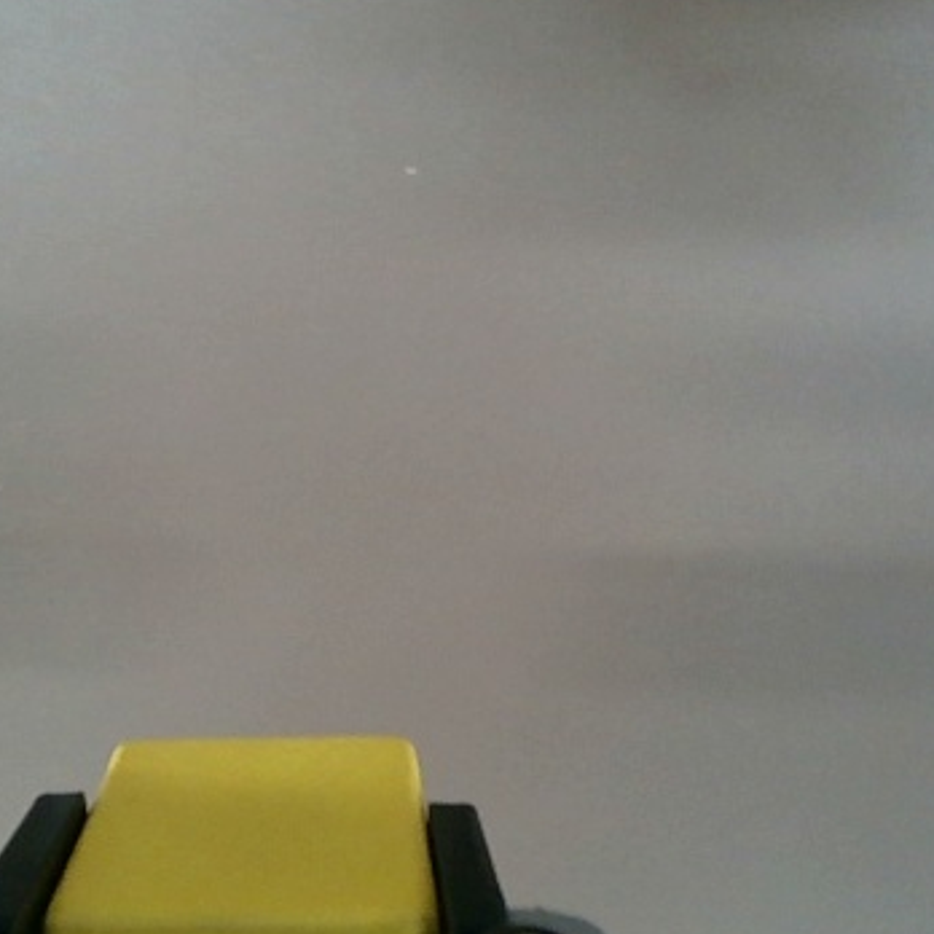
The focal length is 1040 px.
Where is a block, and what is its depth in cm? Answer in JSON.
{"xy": [245, 908], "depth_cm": 12.5}
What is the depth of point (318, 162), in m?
0.38
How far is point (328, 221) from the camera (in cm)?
38.2
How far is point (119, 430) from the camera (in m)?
0.41
